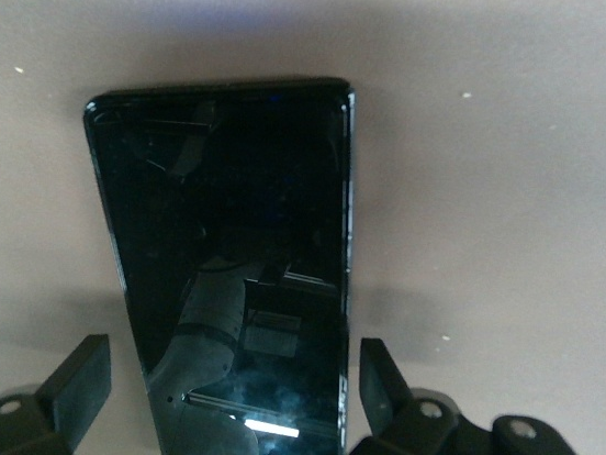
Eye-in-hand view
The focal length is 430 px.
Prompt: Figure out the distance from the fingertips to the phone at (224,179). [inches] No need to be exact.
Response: The Euclidean distance from the gripper fingertips to the phone is 3 inches.

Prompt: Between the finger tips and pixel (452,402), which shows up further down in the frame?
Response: In the frame, pixel (452,402) appears further down.

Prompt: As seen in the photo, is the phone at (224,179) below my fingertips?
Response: No.

